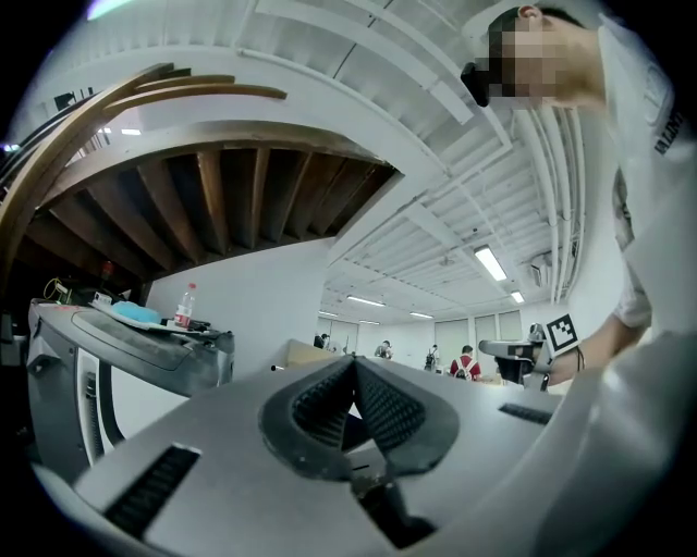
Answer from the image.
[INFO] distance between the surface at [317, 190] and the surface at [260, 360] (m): 1.66
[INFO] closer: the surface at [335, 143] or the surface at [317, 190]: surface at [335, 143]
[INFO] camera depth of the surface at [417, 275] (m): 3.18
